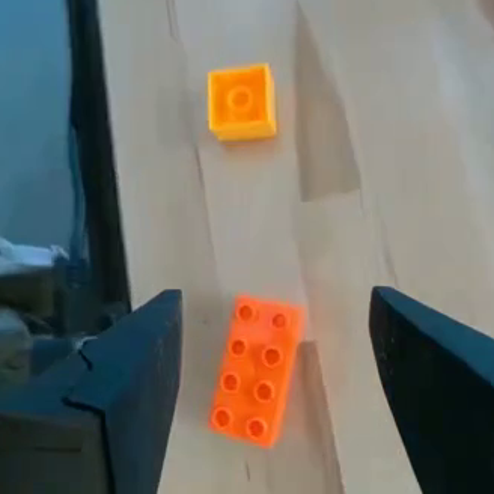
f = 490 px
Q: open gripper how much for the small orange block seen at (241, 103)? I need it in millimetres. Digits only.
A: 34
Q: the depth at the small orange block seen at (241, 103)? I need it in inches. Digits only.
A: 9.6
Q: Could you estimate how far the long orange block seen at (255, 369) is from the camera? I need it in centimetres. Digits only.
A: 21.8
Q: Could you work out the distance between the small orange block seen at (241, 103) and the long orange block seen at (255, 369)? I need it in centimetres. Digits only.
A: 12.9
